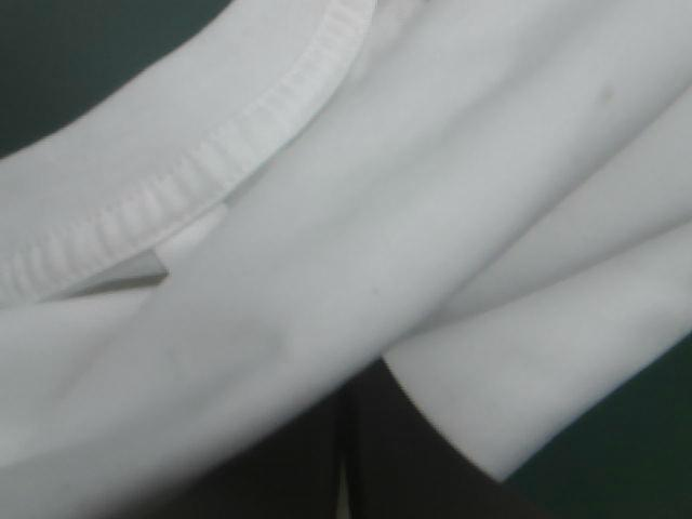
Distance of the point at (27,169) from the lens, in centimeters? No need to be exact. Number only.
11
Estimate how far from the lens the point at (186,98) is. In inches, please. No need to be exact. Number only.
4
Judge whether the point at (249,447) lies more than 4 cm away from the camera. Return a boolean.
true
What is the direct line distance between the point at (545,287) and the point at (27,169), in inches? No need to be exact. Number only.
5
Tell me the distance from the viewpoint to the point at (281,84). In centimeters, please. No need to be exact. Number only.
11
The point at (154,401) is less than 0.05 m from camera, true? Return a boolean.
false
